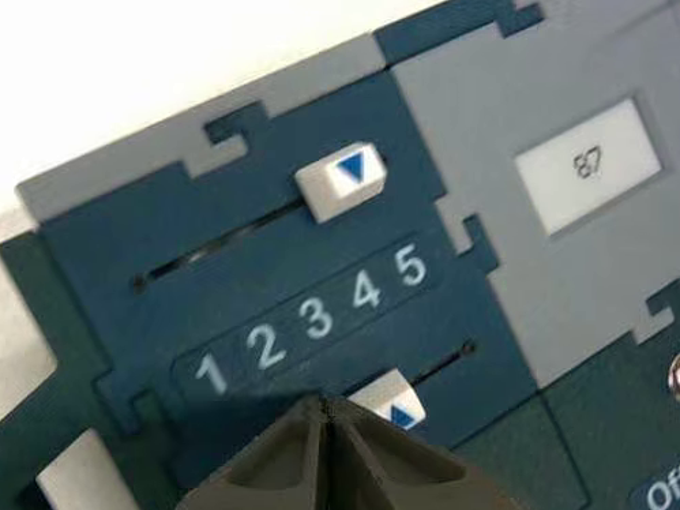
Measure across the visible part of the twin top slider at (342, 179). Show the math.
True size ≈ 2.0 cm
Opposite edges: (305, 199), (382, 160)
Size in pixels = √((382 - 305)² + (199 - 160)²) = 86 px
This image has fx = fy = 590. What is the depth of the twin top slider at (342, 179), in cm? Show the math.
Depth = focal length × true size / size in pixels = 590 × 2.0 / 86 = 13.7 cm
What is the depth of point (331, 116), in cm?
15.3
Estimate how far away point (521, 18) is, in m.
0.17
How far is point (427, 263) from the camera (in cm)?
15.9
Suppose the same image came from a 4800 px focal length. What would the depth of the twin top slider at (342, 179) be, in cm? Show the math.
Depth = focal length × true size / size in pixels = 4800 × 2.0 / 86 = 111.6 cm
